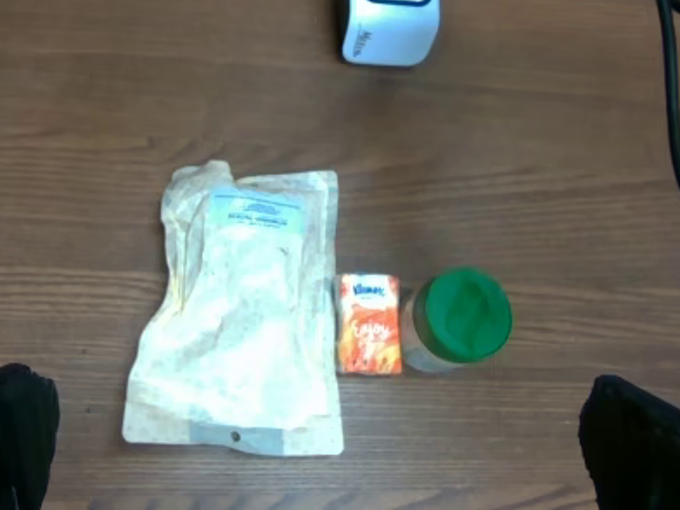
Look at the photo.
Query: Sideways move to line up with the bottle located at (455,313), please.
(a) right 10.0 cm
(b) left 10.0 cm
Result: a
Query: How far do the arm's fingertips sit from the pale pouch?
(a) 70.1 cm
(b) 149.6 cm
(c) 32.8 cm
(d) 15.4 cm
Result: c
Query: Tell me whether the jaws would still fall short of the bottle located at (455,313) once pushed 60 cm along their axis.
(a) No
(b) Yes
Result: a
